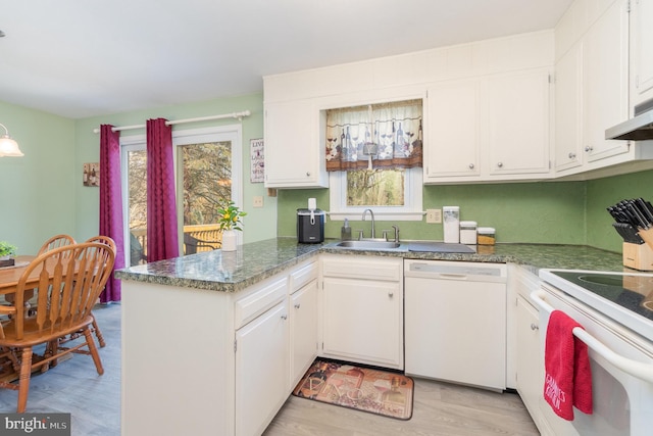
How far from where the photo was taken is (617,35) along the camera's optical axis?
134cm

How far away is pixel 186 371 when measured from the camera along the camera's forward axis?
1.24m

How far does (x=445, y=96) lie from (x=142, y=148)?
3446 mm

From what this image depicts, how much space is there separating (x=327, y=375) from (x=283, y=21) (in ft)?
7.72

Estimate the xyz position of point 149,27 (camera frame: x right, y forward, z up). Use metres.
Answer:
(-1.16, 1.93, 1.25)

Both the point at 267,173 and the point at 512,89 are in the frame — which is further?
the point at 267,173

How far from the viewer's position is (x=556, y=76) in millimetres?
1928

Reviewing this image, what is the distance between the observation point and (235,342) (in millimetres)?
1200

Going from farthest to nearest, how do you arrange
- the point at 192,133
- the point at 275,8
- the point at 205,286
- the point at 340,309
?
the point at 192,133 > the point at 340,309 > the point at 275,8 > the point at 205,286

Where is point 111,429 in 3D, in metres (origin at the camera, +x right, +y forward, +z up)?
(-1.14, 1.56, -1.12)

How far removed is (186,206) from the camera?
3432 mm

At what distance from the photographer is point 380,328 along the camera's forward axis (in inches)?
79.3

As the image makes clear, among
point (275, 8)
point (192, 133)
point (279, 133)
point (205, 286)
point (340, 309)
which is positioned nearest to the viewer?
point (205, 286)

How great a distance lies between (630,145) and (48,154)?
17.2 feet

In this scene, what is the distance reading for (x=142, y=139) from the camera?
11.6 ft

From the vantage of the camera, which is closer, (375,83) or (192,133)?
(375,83)

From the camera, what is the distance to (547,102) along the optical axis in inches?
77.3

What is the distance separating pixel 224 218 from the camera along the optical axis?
1941mm

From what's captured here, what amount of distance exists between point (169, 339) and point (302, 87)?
2.11 m

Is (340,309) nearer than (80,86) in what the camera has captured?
Yes

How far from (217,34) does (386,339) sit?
7.78 feet

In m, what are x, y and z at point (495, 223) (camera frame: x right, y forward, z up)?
(1.33, 2.33, -0.04)

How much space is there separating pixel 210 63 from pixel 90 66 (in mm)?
1011
